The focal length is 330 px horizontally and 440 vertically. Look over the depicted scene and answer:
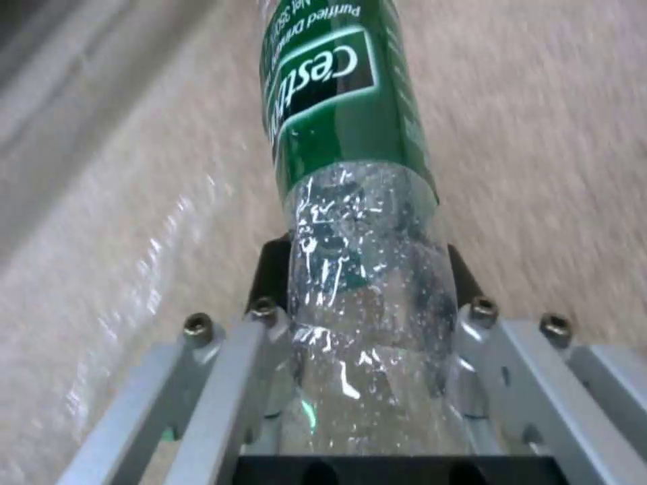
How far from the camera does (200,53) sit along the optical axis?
1.033 feet

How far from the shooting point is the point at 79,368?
0.704 ft

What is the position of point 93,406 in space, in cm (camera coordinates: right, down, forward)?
(-14.2, 7.5, 19.9)

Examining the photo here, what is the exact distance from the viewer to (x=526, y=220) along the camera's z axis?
0.497 feet

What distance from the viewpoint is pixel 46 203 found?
31.3cm

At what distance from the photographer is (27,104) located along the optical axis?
42.3 centimetres

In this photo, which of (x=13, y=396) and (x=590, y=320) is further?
(x=13, y=396)

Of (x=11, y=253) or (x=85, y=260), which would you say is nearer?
(x=85, y=260)

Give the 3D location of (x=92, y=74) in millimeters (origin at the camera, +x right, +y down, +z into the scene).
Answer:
(-279, -153, 388)

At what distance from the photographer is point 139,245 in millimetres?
240

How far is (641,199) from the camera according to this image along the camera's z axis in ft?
0.453

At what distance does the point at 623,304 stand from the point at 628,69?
96 millimetres

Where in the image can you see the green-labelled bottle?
(351, 175)

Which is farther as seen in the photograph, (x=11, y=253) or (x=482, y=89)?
(x=11, y=253)

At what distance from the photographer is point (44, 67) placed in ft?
1.481

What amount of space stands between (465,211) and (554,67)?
0.082 m

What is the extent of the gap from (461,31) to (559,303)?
14.3 centimetres

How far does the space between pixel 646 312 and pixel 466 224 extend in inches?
2.74
